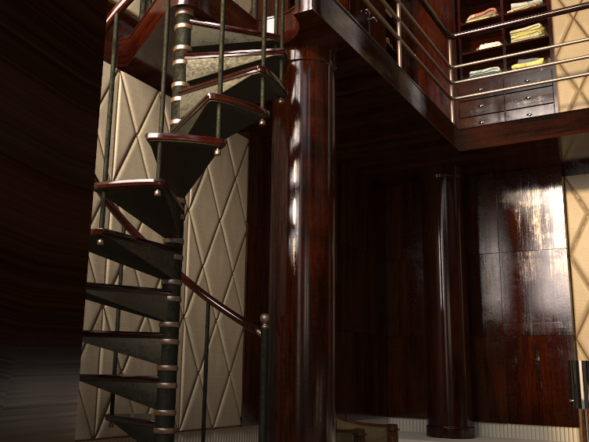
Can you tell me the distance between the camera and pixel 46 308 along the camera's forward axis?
1345mm

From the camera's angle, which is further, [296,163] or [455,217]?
[455,217]

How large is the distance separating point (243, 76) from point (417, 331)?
326 cm

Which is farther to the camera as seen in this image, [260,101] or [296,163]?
[296,163]

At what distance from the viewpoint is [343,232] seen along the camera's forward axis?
16.3ft

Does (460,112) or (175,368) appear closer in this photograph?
(175,368)

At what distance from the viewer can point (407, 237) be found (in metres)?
5.58

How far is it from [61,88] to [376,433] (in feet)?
10.1

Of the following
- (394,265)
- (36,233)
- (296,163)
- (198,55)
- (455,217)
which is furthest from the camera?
(394,265)

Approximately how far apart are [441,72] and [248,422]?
2.65 m

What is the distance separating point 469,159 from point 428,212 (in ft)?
1.57

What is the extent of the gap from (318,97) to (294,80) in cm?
14

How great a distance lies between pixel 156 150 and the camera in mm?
2485

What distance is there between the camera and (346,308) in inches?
193

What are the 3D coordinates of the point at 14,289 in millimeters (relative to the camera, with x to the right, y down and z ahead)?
(-529, 129, 1282)

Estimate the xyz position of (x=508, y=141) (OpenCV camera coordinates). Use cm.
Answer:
(142, -53, 468)

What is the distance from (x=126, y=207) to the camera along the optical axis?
2555 mm

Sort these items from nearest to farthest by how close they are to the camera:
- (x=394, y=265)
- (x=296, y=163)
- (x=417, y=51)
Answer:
(x=296, y=163), (x=394, y=265), (x=417, y=51)

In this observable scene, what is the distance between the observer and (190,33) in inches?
116

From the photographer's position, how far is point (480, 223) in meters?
5.32

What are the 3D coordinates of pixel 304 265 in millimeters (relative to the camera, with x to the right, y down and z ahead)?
(42, 198, 3059)

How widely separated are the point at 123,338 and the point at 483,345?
325 cm

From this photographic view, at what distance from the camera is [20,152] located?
1.33m
